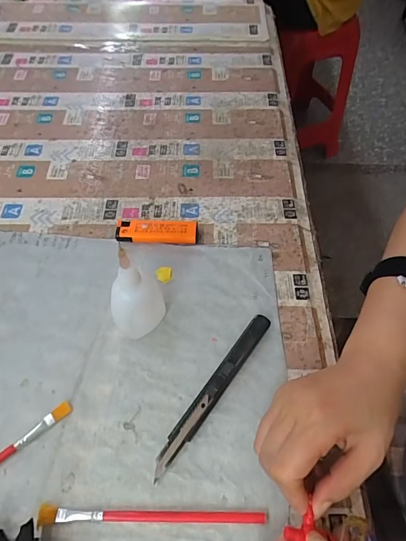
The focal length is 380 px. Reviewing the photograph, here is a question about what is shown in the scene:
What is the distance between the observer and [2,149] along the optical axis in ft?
1.51

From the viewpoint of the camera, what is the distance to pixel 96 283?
364mm

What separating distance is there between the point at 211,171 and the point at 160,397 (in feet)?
0.84

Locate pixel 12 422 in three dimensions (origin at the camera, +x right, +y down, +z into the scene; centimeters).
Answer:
(-14.5, 11.6, 29.2)

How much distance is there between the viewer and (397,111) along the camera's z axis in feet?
5.29

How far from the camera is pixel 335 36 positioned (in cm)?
111.5

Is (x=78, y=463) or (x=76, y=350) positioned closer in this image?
(x=78, y=463)

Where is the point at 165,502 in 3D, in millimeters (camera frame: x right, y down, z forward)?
(-26, 160, 263)

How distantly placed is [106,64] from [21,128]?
6.49 inches

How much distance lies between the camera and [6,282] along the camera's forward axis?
36.1 cm

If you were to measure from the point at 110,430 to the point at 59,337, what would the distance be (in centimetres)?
9.3

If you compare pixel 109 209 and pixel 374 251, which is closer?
pixel 109 209

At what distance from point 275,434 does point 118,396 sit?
127 millimetres

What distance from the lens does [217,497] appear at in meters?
0.26

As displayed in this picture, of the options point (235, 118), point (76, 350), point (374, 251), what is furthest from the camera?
point (374, 251)

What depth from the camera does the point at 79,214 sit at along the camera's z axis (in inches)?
16.08

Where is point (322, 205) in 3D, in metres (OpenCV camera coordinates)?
(0.418, -0.229, 1.341)

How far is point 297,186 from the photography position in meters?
0.43

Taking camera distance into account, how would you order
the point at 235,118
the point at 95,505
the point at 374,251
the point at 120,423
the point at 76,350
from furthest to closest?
the point at 374,251 > the point at 235,118 > the point at 76,350 > the point at 120,423 > the point at 95,505

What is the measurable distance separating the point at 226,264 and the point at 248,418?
14.2 centimetres

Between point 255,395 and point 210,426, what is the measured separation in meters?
0.04

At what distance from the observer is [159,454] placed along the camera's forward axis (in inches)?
10.85

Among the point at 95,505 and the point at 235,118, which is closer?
the point at 95,505
